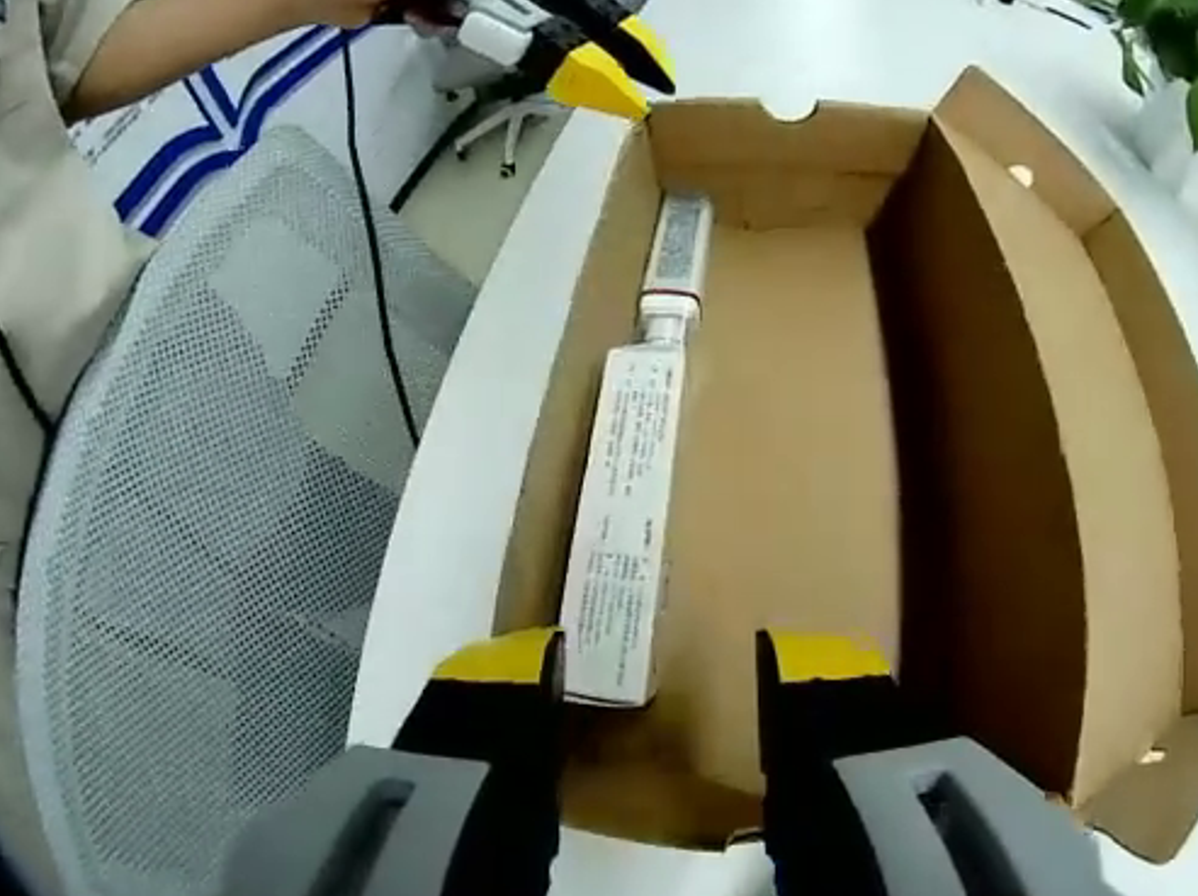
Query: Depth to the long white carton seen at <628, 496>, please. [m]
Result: It's 0.153 metres away.
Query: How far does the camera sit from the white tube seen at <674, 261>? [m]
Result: 0.245 metres, roughly.
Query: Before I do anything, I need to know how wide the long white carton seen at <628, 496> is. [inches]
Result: About 1.1 inches.
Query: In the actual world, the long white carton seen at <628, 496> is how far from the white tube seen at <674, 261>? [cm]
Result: Around 13.6 centimetres, point to point.
